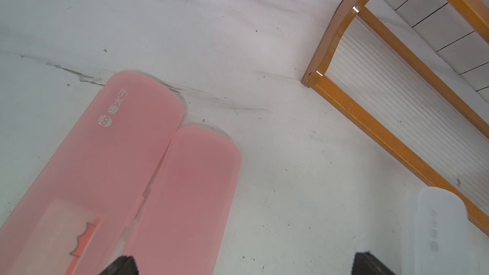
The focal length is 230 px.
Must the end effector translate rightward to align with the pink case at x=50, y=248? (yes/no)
No
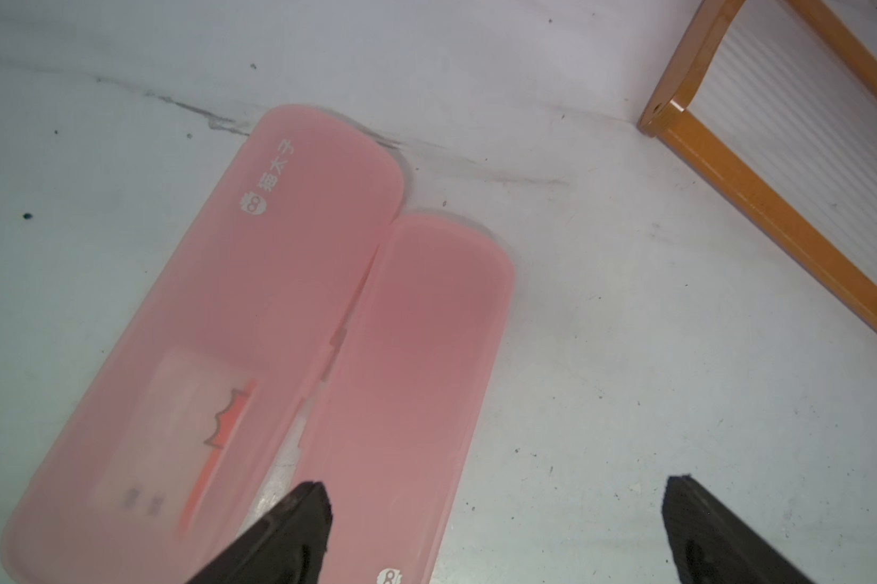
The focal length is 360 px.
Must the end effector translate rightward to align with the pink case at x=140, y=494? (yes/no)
No
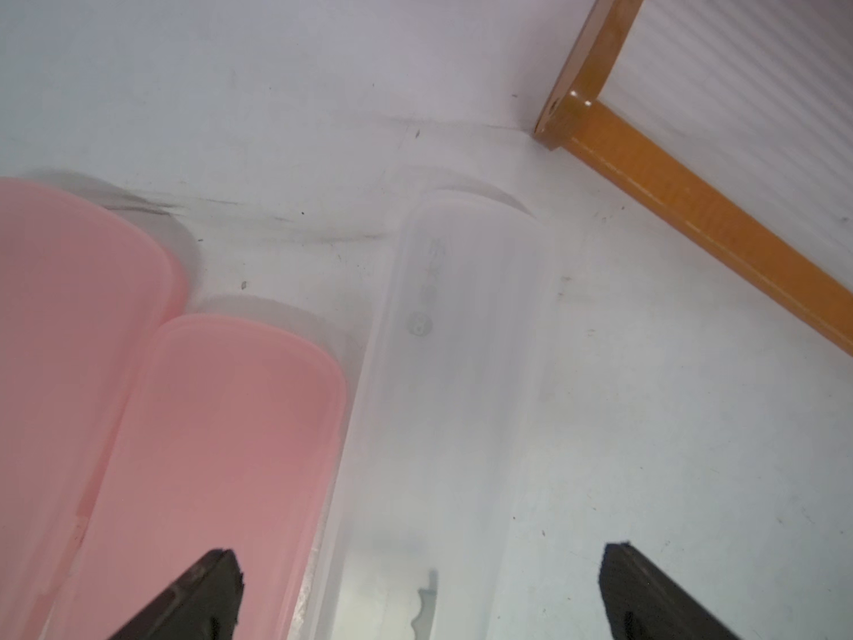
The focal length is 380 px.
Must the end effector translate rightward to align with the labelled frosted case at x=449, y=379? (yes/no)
Yes
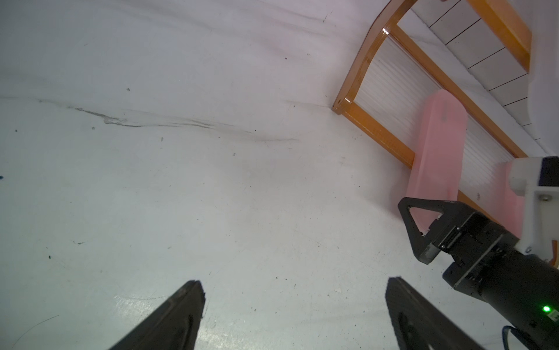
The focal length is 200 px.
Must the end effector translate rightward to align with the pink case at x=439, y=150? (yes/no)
Yes
